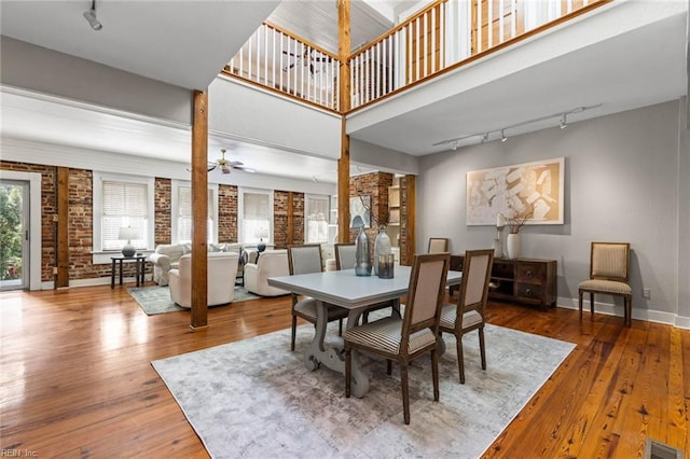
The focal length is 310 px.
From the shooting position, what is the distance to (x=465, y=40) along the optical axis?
4.09m

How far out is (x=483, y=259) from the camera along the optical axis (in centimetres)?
239

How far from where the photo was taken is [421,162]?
20.6ft

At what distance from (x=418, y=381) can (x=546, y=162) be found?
3.97m

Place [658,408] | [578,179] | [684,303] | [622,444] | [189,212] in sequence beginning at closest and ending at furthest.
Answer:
[622,444] → [658,408] → [684,303] → [578,179] → [189,212]

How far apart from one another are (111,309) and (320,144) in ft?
12.3

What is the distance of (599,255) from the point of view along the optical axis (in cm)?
399

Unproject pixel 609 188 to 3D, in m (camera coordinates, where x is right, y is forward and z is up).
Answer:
(3.51, 4.09, 0.55)

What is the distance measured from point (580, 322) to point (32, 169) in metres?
8.91

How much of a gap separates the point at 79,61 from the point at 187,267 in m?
2.50

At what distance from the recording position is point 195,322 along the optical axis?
3484 millimetres

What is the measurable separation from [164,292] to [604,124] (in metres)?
7.19

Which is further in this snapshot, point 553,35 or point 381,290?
point 553,35

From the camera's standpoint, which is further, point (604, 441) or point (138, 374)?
point (138, 374)

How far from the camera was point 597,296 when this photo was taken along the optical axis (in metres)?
4.18

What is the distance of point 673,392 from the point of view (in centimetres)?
213

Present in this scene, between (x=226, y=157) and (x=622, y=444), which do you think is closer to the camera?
(x=622, y=444)

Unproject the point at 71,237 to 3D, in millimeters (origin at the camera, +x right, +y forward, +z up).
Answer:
(-5230, 5906, -155)

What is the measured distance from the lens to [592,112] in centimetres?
402

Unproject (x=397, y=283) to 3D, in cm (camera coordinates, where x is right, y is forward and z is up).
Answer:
(41, 241, -42)

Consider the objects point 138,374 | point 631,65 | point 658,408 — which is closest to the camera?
point 658,408

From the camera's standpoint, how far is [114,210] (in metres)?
6.39

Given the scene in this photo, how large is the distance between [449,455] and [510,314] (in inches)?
123
